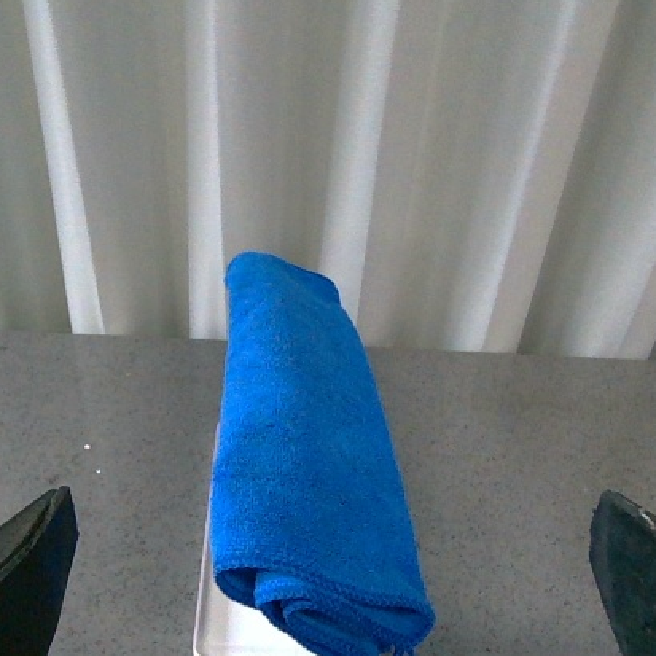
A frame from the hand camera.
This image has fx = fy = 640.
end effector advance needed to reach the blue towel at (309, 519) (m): 0.152
